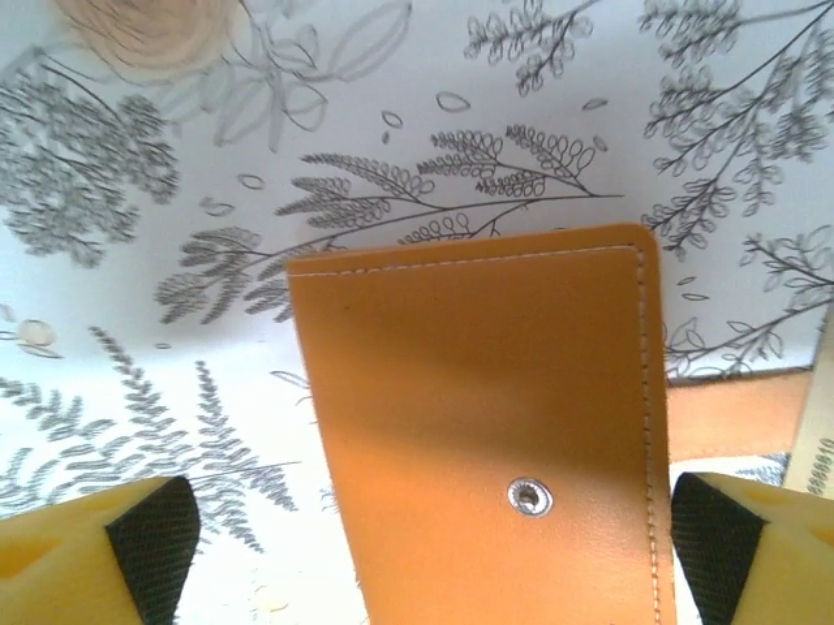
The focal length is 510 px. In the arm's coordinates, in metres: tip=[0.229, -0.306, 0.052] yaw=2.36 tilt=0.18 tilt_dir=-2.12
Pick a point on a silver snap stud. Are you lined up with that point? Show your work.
Silver snap stud: pixel (531, 498)
Spot straight below the gripper: (433, 460)
Gap right in the picture ~ 0.019 m
Gap up in the picture ~ -0.005 m
Picture right, in the arm's axes = (cos(yaw), sin(yaw)) = (cos(2.36), sin(2.36)) = (-0.710, 0.704)
Picture up, in the arm's axes = (-sin(yaw), cos(yaw)) = (-0.704, -0.710)
Move = gap right * picture right + gap up * picture up = 0.019 * (-0.710, 0.704) + (-0.005) * (-0.704, -0.710) = (-0.010, 0.017) m
New position = tip + move = (0.229, -0.306) + (-0.010, 0.017) = (0.219, -0.289) m
Distance to move = sqrt((-0.010)**2 + 0.017**2) = 0.01972 m
Lined up (within 0.02 m)? 0.01972 < 0.02, so yes
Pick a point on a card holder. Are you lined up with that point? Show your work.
Card holder: pixel (488, 380)
Spot straight below the gripper: (433, 460)
Gap right in the picture ~ 0.011 m
Gap up in the picture ~ 0.019 m
Picture right, in the arm's axes = (cos(yaw), sin(yaw)) = (cos(2.36), sin(2.36)) = (-0.710, 0.704)
Picture up, in the arm's axes = (-sin(yaw), cos(yaw)) = (-0.704, -0.710)
Move = gap right * picture right + gap up * picture up = 0.011 * (-0.710, 0.704) + 0.019 * (-0.704, -0.710) = (-0.021, -0.006) m
New position = tip + move = (0.229, -0.306) + (-0.021, -0.006) = (0.208, -0.312) m
Distance to move = sqrt((-0.021)**2 + (-0.006)**2) = 0.022 m
Lined up (within 0.02 m)? 0.022 >= 0.02, so no
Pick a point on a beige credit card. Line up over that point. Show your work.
Beige credit card: pixel (809, 474)
Spot straight below the gripper: (433, 460)
Gap right in the picture ~ 0.093 m
Gap up in the picture ~ -0.017 m
Picture right, in the arm's axes = (cos(yaw), sin(yaw)) = (cos(2.36), sin(2.36)) = (-0.710, 0.704)
Picture up, in the arm's axes = (-sin(yaw), cos(yaw)) = (-0.704, -0.710)
Move = gap right * picture right + gap up * picture up = 0.093 * (-0.710, 0.704) + (-0.017) * (-0.704, -0.710) = (-0.054, 0.078) m
New position = tip + move = (0.229, -0.306) + (-0.054, 0.078) = (0.175, -0.228) m
Distance to move = sqrt((-0.054)**2 + 0.078**2) = 0.095 m
Lined up before the move (within 0.02 m)? 0.095 >= 0.02, so no
